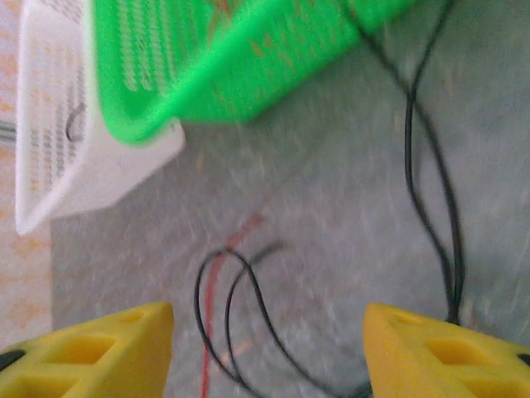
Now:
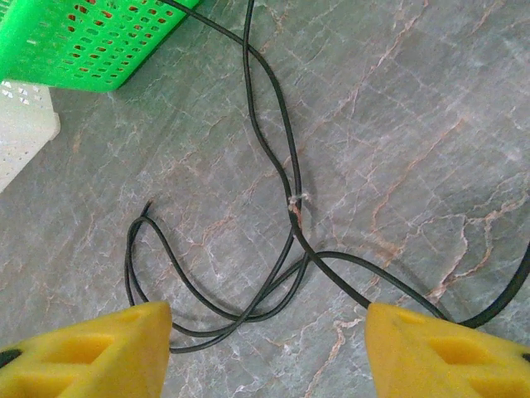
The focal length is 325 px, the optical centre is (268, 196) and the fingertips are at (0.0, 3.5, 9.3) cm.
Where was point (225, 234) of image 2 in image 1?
[351, 301]
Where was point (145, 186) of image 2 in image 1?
[266, 224]
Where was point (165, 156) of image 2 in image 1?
[291, 200]
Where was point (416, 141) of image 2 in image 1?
out of view
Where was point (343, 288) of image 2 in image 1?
out of view
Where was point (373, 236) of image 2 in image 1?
out of view
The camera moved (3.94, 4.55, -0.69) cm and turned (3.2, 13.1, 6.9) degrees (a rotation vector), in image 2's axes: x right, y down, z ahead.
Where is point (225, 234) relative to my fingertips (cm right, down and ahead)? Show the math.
Same point in image 1: (351, 301)
Lens distortion: small
Without the rotation = (351, 301) rotated by (-3.2, -13.1, -6.9) degrees = (289, 311)
Disparity in y = 311 − 234 = 77 px
Pixels from centre = 311 − 196 = 115 px
Depth = (focal length × move down − pixels from centre × move ahead) ÷ disparity = (325 × 4.55 − 115 × (-0.69)) ÷ 77 = (1478.75 − (-79.35)) ÷ 77 = 1558.1 ÷ 77 = 20.2 cm
Right of the camera = (x − centre x) × depth ÷ focal length = (225 − 268) × 20.2 ÷ 325 = -2.7 cm
Down from the camera = (y − centre y) × depth ÷ focal length = (234 − 196) × 20.2 ÷ 325 = 2.4 cm
From the fingertips = (right, down, depth) − fingertips = (-2.7, 2.4, 20.2) − (0.0, 3.5, 9.3) = (-2.7, -1.1, 10.9) cm
Between the fingers? no
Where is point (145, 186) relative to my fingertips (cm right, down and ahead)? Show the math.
Same point in image 1: (266, 224)
Lens distortion: small
Without the rotation = (266, 224) rotated by (-3.2, -13.1, -6.9) degrees = (195, 248)
Disparity in y = 248 − 186 = 62 px
Pixels from centre = 248 − 196 = 52 px
Depth = (focal length × move down − pixels from centre × move ahead) ÷ disparity = (325 × 4.55 − 52 × (-0.69)) ÷ 62 = (1478.75 − (-35.88)) ÷ 62 = 1514.63 ÷ 62 = 24.4 cm
Right of the camera = (x − centre x) × depth ÷ focal length = (145 − 268) × 24.4 ÷ 325 = -9.2 cm
Down from the camera = (y − centre y) × depth ÷ focal length = (186 − 196) × 24.4 ÷ 325 = -0.8 cm
From the fingertips = (right, down, depth) − fingertips = (-9.2, -0.8, 24.4) − (0.0, 3.5, 9.3) = (-9.2, -4.3, 15.1) cm
Between the fingers? no
